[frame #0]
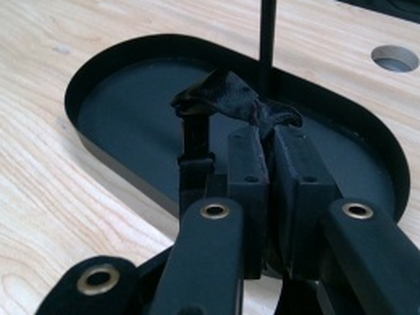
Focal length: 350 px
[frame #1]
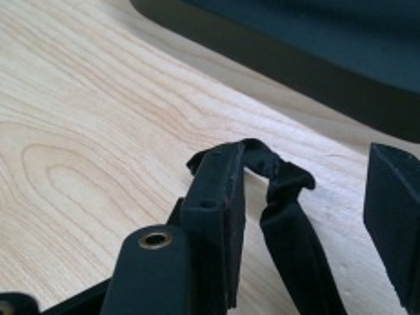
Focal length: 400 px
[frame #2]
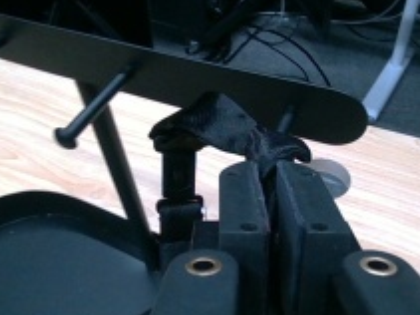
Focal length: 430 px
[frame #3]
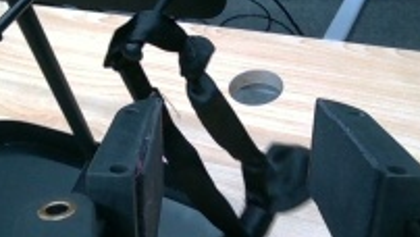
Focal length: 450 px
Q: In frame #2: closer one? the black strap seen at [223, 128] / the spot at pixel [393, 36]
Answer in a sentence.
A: The black strap seen at [223, 128] is nearer.
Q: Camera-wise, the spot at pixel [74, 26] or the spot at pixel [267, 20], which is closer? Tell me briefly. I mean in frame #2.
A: the spot at pixel [74, 26]
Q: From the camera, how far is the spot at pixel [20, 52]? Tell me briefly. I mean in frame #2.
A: About 7.7 inches from the camera.
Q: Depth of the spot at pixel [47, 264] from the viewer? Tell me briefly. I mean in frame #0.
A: Approximately 9.5 inches.
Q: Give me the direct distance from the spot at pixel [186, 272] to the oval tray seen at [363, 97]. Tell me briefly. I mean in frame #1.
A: Around 4.6 inches, point to point.
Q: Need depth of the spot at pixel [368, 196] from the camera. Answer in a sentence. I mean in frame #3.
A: The spot at pixel [368, 196] sits about 3.0 inches away.
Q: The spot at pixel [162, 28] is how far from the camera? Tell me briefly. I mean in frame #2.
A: Close to 66.4 inches.
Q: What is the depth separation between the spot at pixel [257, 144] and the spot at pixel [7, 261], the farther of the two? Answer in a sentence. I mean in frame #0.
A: The spot at pixel [7, 261] is farther by 5.8 inches.
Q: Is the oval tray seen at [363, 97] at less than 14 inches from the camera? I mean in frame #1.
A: yes
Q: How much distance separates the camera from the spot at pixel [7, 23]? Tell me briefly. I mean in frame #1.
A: Somewhere near 11.1 inches.
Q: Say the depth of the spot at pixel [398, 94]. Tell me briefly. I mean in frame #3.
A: Estimated at 15.2 inches.
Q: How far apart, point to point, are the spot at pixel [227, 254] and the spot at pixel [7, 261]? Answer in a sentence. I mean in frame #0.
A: I get 9.3 inches.
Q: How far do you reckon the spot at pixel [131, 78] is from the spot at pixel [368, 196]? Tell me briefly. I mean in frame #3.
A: approx 4.9 inches
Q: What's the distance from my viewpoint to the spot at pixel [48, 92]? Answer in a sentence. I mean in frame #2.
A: The spot at pixel [48, 92] sits about 19.8 inches away.
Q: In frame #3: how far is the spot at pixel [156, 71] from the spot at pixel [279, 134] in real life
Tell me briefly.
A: About 5.9 inches apart.
